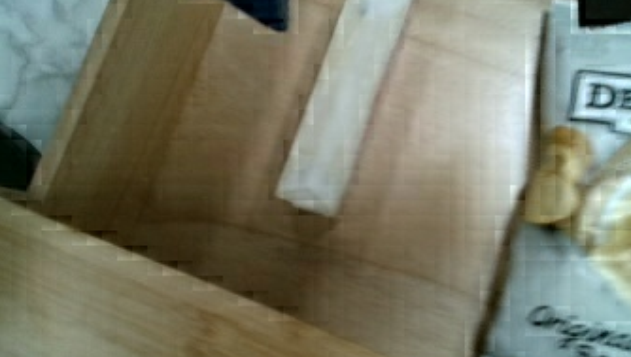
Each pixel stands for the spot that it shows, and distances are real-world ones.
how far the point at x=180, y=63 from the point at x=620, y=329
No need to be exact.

~24 centimeters

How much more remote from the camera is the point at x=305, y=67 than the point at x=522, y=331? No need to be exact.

~6 centimeters

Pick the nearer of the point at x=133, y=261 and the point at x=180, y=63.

the point at x=133, y=261

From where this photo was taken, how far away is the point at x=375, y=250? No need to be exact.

~29 centimeters

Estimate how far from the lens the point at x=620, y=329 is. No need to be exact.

~23 centimeters

